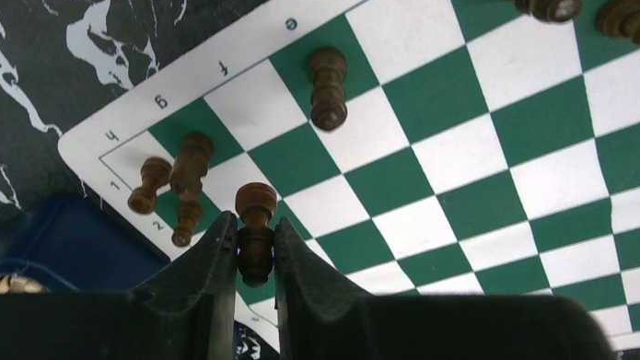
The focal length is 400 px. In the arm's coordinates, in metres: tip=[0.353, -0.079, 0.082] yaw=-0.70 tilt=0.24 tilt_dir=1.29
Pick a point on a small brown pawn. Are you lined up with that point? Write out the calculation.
Small brown pawn: pixel (156, 168)
Spot straight below the gripper: (257, 205)
Offset right in the picture ≈ -0.059 m
Offset up in the picture ≈ -0.023 m (measured in the arm's xy plane; from this camera angle, the point appears above the landing spot)
Picture right, in the arm's axes = (cos(yaw), sin(yaw)) = (cos(-0.70), sin(-0.70)) = (0.765, -0.644)
Picture up, in the arm's axes = (-sin(yaw), cos(yaw)) = (0.644, 0.765)
Move = offset right × picture right + offset up × picture up = -0.059 × (0.765, -0.644) + (-0.023) × (0.644, 0.765) = (-0.060, 0.020) m
Target = tip + move = (0.353, -0.079) + (-0.060, 0.020) = (0.293, -0.059) m
Distance to move = √((-0.060)² + 0.020²) = 0.063 m
Lined up (within 0.02 m)? 0.063 ≥ 0.02, so no
